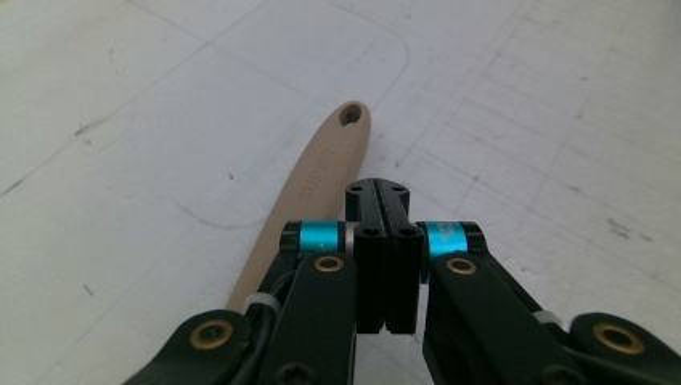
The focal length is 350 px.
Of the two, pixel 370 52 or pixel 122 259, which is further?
pixel 370 52

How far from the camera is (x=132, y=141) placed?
0.510ft

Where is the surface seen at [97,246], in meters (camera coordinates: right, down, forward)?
(-0.091, 0.021, 0.130)

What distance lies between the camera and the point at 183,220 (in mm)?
135

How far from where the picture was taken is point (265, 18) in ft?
0.663

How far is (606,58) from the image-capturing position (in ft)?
0.595

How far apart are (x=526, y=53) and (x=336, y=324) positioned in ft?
0.622

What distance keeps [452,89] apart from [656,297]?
114 mm

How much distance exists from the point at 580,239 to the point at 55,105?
0.240 m

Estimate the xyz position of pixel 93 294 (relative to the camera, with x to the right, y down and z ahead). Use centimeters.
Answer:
(-8.6, 3.6, 12.1)

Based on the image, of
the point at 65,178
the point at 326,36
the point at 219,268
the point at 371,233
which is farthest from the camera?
the point at 326,36

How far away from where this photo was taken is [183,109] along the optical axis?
16.5 cm

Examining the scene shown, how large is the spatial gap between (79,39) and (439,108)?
20.1 centimetres

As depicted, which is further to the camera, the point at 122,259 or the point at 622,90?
the point at 622,90

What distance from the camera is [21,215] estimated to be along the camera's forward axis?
137 mm

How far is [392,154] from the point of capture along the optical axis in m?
0.150

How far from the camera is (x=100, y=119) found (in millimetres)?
163

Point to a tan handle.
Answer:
(313, 180)
